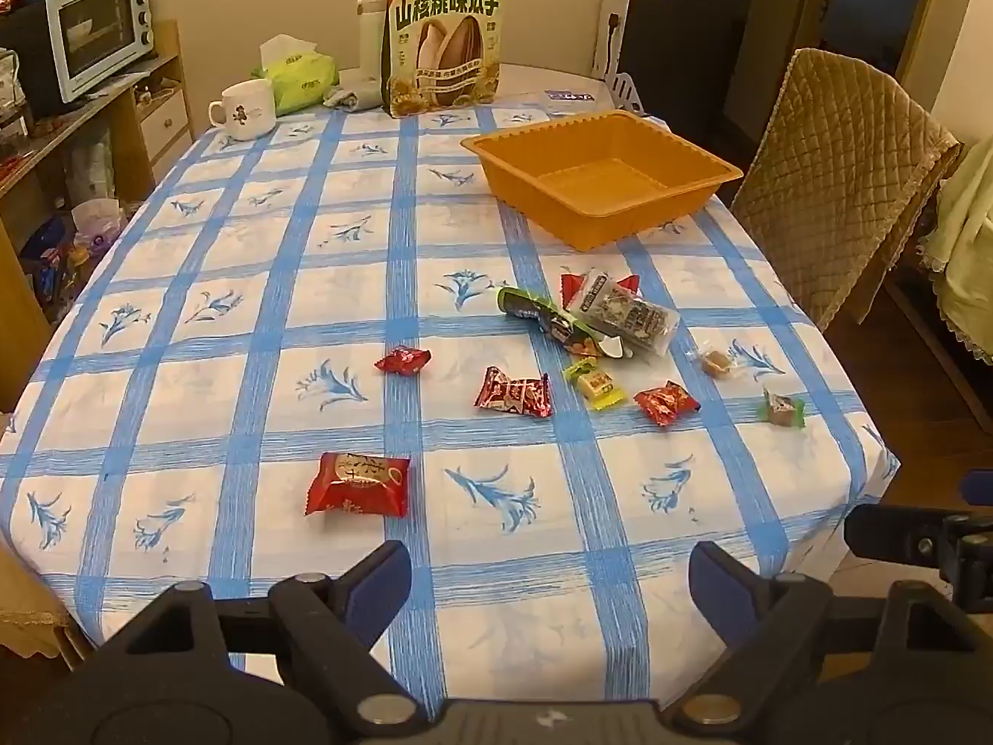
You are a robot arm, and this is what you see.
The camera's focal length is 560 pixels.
Q: Reading the picture upward from its lower edge, which comes last, the yellow-green candy at (597,384) or the white mug?
A: the white mug
Q: If you rotated this photo by 180 degrees, would the green candy at (782,408) be the lower of the two, compared with the bottle at (371,33)?
A: no
Q: If paint floods the photo upward from the bottom, does the white mug stay clear of it longer than the green candy at (782,408)?
A: yes
Q: If the green candy at (782,408) is towed to the right on screen, is it being pulled toward the green tissue pack?
A: no
Q: From the camera's view, to catch the green tissue pack before it topples sideways into the green candy at (782,408), put the support on its right or left side?
A: right
Q: Would the yellow-green candy at (597,384) need a longer hook than the green tissue pack to pull it in to the camera?
A: no
